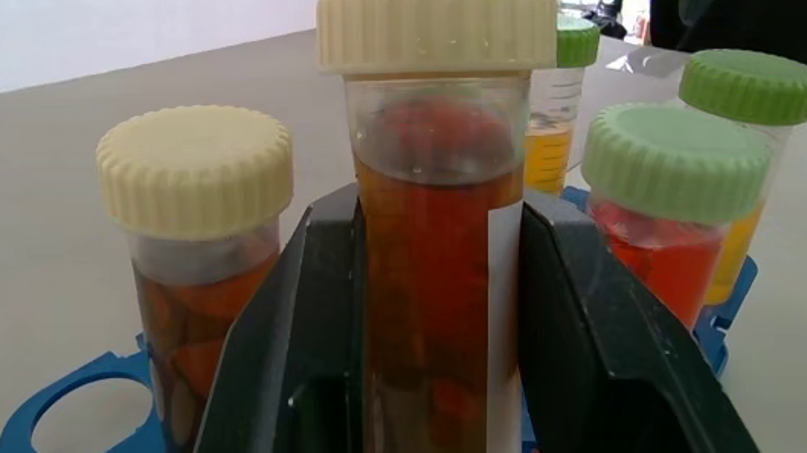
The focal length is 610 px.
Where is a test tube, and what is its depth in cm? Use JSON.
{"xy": [675, 173], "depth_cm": 11.6}
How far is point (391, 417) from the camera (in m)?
0.088
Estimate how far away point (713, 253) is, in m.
0.129
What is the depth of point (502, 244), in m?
0.081
